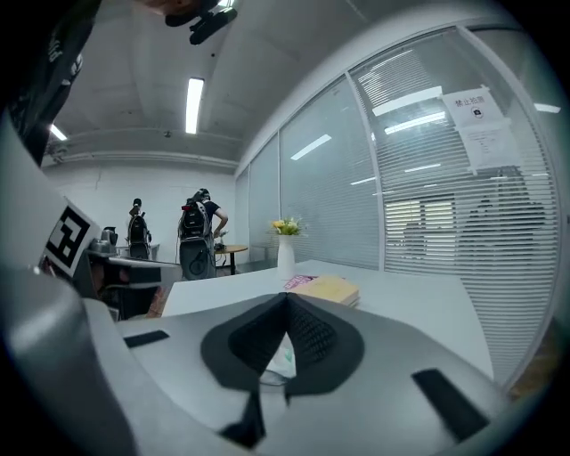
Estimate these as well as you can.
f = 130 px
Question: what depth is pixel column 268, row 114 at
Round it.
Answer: 2.0m

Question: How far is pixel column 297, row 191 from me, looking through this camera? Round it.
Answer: 1.4m

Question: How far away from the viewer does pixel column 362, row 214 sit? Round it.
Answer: 0.8m

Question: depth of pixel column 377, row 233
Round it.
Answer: 0.7m

